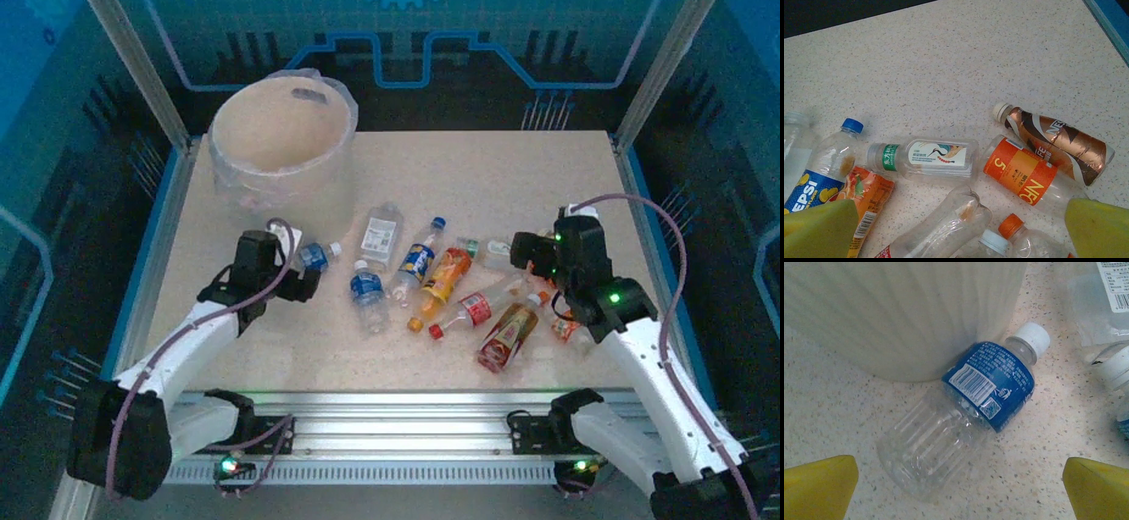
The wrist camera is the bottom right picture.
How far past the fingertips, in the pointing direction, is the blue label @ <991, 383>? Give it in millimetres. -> 62
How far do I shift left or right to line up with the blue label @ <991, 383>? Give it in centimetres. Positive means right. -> 2.1
